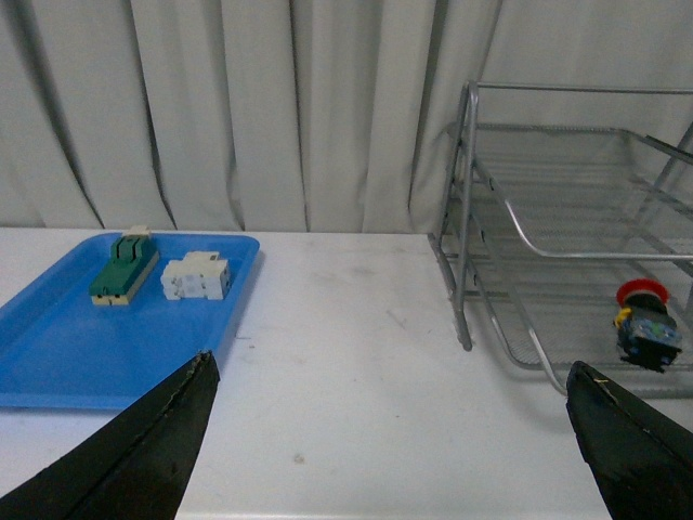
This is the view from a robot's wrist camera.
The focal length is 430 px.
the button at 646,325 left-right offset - right 26.7 centimetres
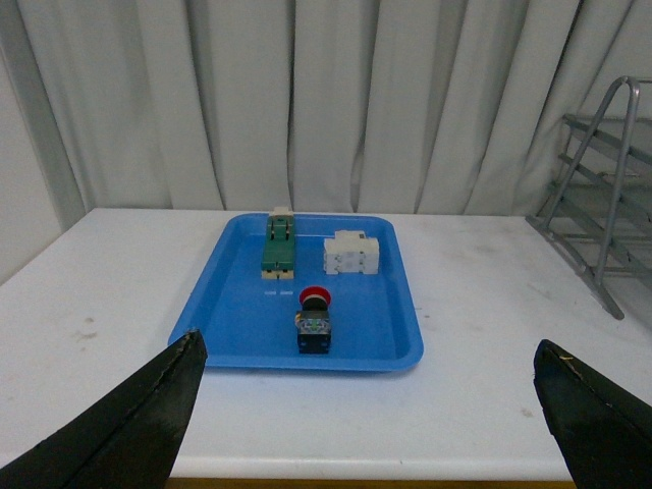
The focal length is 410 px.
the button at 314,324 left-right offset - left 2.1 centimetres
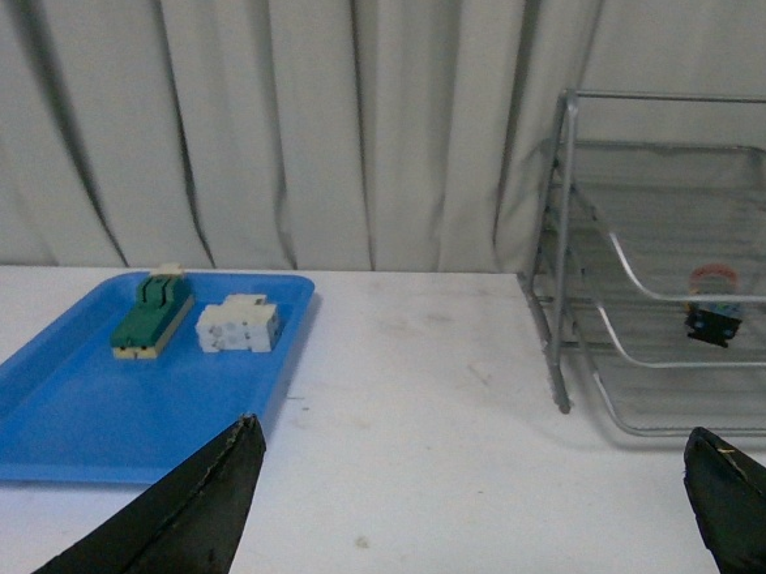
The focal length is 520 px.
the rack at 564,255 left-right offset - right 13.5 centimetres
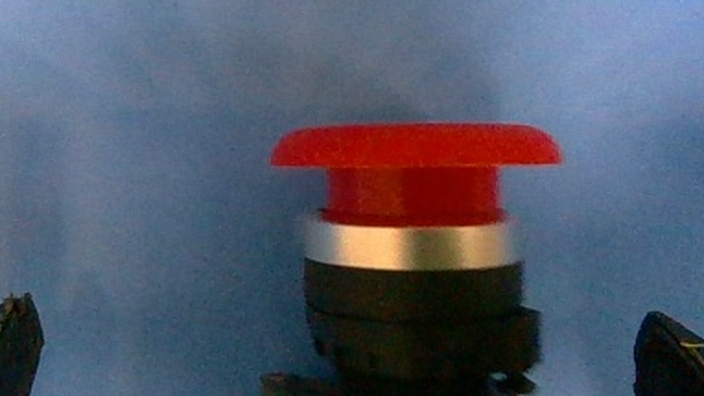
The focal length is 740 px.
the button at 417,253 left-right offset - right 1.1 centimetres
